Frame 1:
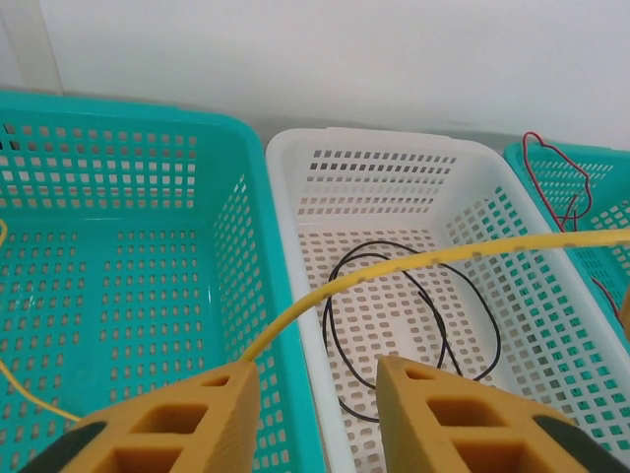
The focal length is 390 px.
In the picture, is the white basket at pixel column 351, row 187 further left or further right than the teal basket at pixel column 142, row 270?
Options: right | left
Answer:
right
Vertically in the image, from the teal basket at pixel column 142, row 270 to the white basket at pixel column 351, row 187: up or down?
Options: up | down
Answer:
up
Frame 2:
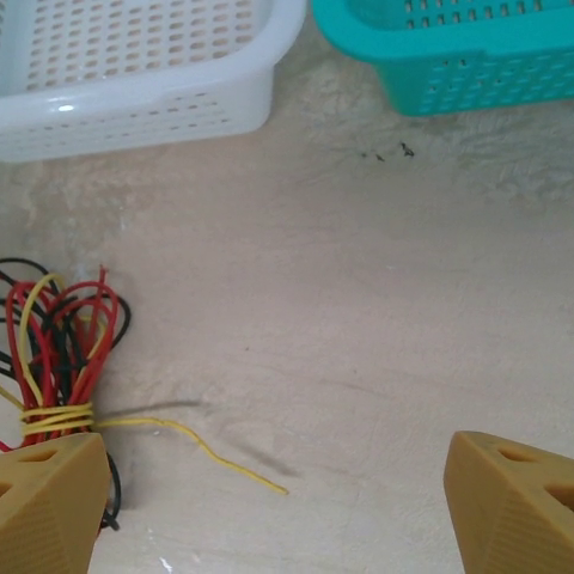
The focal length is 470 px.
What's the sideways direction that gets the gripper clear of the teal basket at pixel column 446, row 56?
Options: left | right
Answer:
left
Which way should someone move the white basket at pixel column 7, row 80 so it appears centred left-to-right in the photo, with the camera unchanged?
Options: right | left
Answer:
right
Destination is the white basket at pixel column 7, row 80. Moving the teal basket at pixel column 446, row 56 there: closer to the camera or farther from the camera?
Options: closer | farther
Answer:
farther
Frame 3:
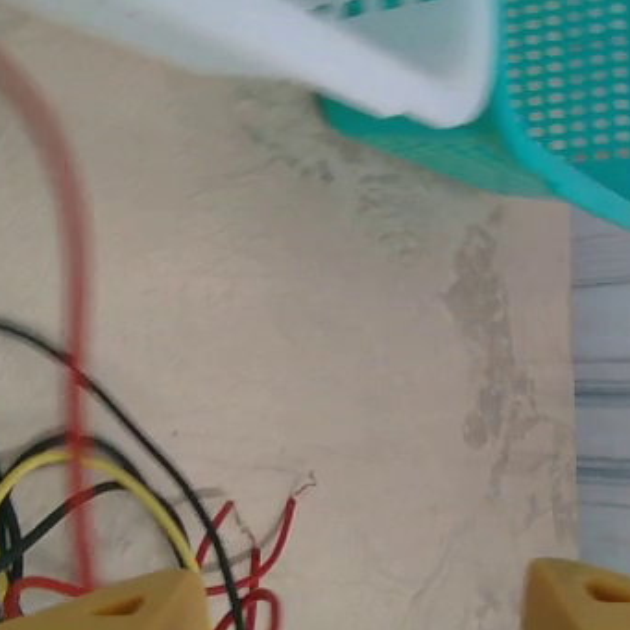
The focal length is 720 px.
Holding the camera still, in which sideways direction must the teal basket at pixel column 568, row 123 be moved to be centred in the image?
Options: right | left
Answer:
left
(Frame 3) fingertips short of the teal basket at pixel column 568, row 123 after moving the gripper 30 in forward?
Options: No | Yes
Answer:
No
